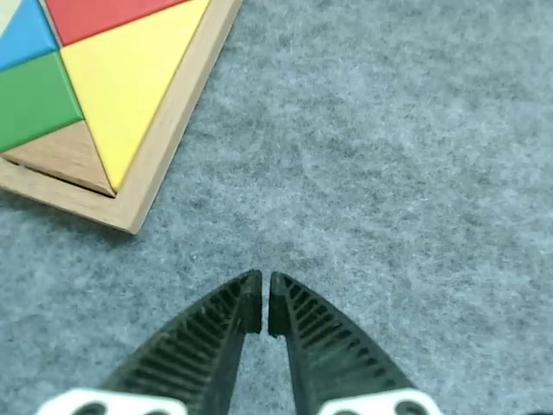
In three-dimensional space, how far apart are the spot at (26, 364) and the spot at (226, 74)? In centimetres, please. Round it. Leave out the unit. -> 13
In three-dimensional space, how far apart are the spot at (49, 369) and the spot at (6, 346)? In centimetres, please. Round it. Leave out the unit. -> 2
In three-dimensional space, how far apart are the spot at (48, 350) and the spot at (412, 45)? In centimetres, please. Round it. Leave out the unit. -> 19
